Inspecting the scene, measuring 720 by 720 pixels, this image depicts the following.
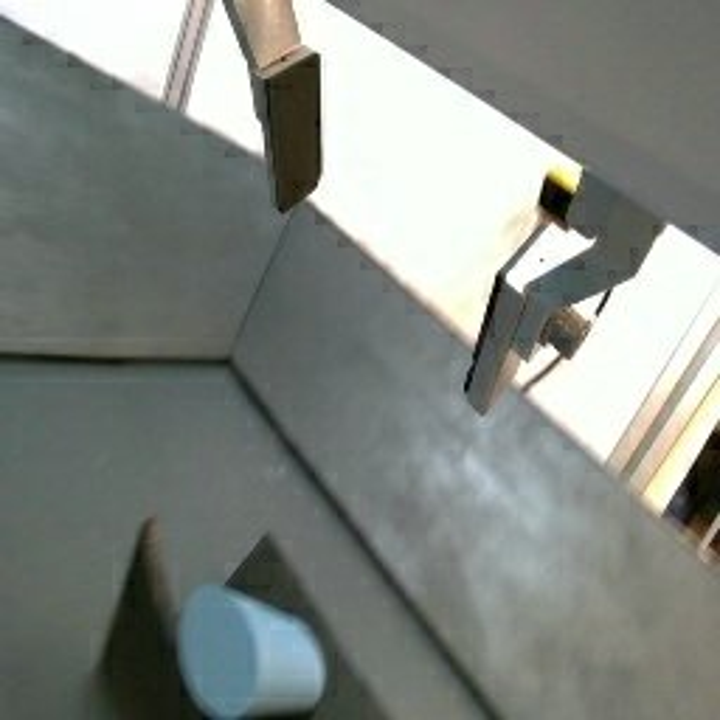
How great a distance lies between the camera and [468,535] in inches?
15.44

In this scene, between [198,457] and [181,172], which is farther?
[181,172]

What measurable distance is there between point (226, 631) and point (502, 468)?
12.23 inches

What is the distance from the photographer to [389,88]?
0.65 metres

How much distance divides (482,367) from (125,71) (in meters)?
0.97

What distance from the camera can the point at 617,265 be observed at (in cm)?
9.4

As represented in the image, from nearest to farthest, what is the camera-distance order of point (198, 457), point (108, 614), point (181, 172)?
point (108, 614) → point (198, 457) → point (181, 172)

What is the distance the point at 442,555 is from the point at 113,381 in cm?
31.0

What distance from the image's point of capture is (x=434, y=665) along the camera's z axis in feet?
1.14

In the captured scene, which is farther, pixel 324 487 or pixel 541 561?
pixel 324 487

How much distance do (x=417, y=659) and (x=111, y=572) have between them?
0.23 m

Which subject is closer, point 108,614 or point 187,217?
point 108,614

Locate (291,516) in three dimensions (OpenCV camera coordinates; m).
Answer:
(-0.052, 0.100, 0.383)

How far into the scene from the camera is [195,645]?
177 mm

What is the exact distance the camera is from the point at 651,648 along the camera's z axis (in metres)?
0.34

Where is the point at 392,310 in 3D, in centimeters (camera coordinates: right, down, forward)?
(4.8, -4.6, 51.5)

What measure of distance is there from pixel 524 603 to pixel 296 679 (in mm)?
231

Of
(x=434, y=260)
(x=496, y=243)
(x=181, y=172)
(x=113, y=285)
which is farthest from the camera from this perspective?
(x=434, y=260)

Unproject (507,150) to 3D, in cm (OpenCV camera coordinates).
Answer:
(19.6, -20.0, 55.0)

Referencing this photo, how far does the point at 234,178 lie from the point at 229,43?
1.458 feet

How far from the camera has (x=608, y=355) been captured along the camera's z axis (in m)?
0.50

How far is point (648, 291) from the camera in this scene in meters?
0.48

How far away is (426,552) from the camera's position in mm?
389
